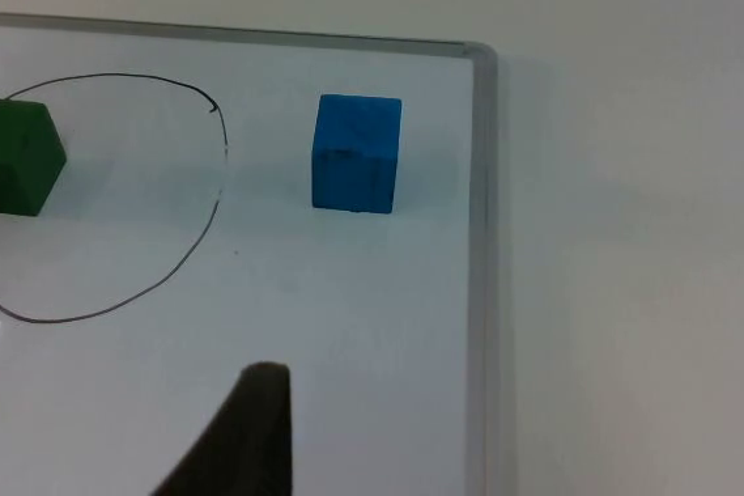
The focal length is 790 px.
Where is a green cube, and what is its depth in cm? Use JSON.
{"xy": [1, 159], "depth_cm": 44.8}
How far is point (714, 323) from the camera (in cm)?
42.9
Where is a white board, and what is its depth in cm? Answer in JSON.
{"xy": [85, 407], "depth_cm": 40.2}
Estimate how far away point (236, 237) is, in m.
0.47
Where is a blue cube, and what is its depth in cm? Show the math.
Location: (358, 128)
Opposite edges: (350, 209), (359, 96)
Apparent size = √((359 − 350)² + (209 − 96)²) = 113 px
True size ≈ 6.8 cm
Distance from the camera = focal length × true size / apparent size = 790 × 6.8 / 113 = 47.5 cm
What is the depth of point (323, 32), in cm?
60.5
